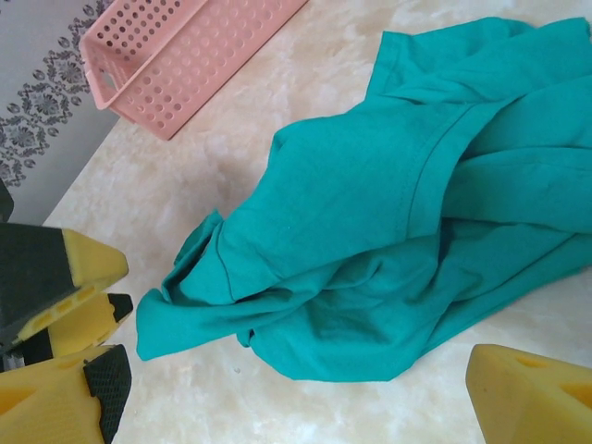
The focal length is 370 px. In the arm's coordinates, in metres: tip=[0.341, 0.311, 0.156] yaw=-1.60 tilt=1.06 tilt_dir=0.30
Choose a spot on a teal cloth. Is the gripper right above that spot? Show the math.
Teal cloth: at (401, 216)
Where the gripper would land: (426, 400)
Gap right in the picture: about 0.016 m (as if seen from straight overhead; perspective puts the point's pixel left of the landing spot)
Gap up in the picture: about 0.084 m
Picture right, in the arm's axes = (cos(yaw), sin(yaw)) = (cos(-1.60), sin(-1.60)) = (-0.029, -1.000)
Picture up, in the arm's axes = (-sin(yaw), cos(yaw)) = (1.000, -0.029)
Move = gap right * picture right + gap up * picture up = 0.016 * (-0.029, -1.000) + 0.084 * (1.000, -0.029) = (0.084, -0.018) m
Target = tip + move = (0.341, 0.311) + (0.084, -0.018) = (0.425, 0.293) m
Distance to move = sqrt(0.084^2 + (-0.018)^2) = 0.086 m
Lined up (within 0.02 m)? 0.086 >= 0.02, so no
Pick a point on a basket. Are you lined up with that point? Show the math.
Basket: at (159, 55)
Where the gripper would land: (426, 400)
Gap right in the picture: about -0.191 m
Gap up in the picture: about 0.327 m
Picture right, in the arm's axes = (cos(yaw), sin(yaw)) = (cos(-1.60), sin(-1.60)) = (-0.029, -1.000)
Picture up, in the arm's axes = (-sin(yaw), cos(yaw)) = (1.000, -0.029)
Move = gap right * picture right + gap up * picture up = -0.191 * (-0.029, -1.000) + 0.327 * (1.000, -0.029) = (0.333, 0.182) m
Target = tip + move = (0.341, 0.311) + (0.333, 0.182) = (0.674, 0.493) m
Distance to move = sqrt(0.333^2 + 0.182^2) = 0.379 m
Lined up (within 0.02 m)? 0.379 >= 0.02, so no
